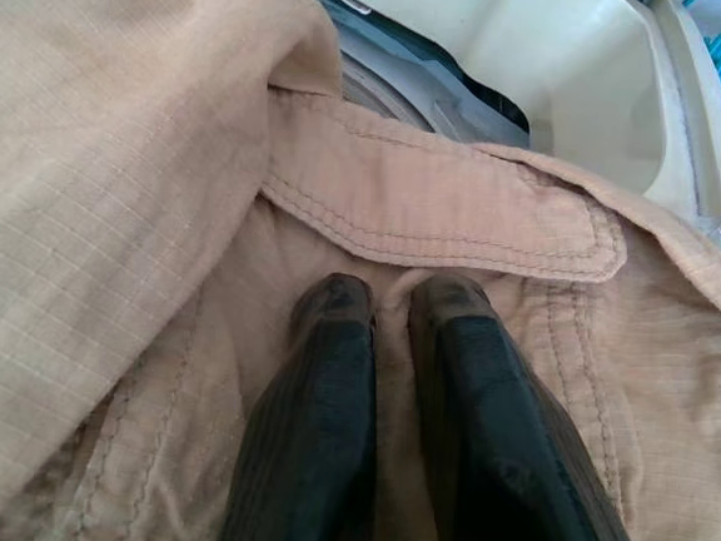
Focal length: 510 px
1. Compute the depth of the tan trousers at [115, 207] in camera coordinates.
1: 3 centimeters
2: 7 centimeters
2
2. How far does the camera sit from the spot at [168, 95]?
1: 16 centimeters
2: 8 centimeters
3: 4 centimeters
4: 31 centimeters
2
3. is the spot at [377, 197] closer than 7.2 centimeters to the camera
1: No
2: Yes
1
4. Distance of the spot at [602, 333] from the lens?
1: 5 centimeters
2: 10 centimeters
2
